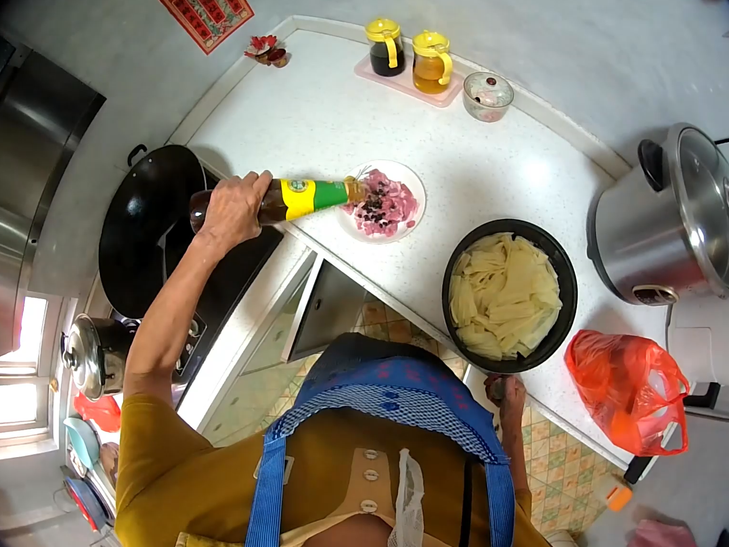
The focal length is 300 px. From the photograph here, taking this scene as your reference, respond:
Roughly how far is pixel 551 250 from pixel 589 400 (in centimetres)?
28.9

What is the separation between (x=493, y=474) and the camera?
187 mm

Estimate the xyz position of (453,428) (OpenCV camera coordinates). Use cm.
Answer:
(8.0, 14.0, 23.1)

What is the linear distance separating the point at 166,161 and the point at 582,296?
3.295ft

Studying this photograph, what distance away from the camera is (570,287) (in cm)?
38.6

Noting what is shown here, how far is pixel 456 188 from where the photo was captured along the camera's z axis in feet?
1.833

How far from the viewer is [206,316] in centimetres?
66.6

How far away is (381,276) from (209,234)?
0.326 meters

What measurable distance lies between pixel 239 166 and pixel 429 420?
70.0cm

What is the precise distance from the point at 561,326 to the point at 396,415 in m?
0.342

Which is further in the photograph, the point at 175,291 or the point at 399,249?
the point at 399,249

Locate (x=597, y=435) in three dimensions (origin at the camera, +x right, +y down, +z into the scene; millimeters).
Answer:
(515, 359, 420)

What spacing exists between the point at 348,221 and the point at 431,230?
163mm

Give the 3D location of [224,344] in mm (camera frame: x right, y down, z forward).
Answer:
(-344, 174, 653)

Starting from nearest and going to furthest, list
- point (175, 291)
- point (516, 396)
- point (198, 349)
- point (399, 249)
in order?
point (175, 291) < point (516, 396) < point (399, 249) < point (198, 349)

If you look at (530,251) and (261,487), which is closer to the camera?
(261,487)

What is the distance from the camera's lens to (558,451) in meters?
1.055

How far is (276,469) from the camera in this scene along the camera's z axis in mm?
184

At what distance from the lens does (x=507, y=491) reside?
0.168 metres

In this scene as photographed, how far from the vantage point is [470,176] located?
1.821 feet

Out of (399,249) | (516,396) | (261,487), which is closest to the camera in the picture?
(261,487)

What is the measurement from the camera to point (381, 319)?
1339 millimetres

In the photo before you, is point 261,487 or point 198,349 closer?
point 261,487
